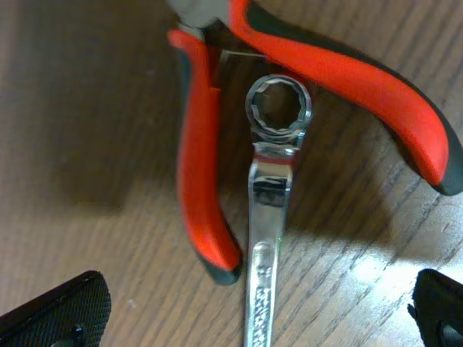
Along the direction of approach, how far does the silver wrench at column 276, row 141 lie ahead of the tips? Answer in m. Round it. 0.02
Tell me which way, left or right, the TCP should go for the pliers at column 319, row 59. right
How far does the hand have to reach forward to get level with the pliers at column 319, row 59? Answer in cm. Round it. 2
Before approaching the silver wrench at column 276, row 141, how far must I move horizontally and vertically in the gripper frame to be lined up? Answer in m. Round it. right by 0.01, up by 0.04
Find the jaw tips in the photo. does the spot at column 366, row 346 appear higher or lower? Lower.
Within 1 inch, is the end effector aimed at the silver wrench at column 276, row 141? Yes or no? No.
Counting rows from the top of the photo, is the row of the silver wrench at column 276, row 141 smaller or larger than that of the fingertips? Smaller.
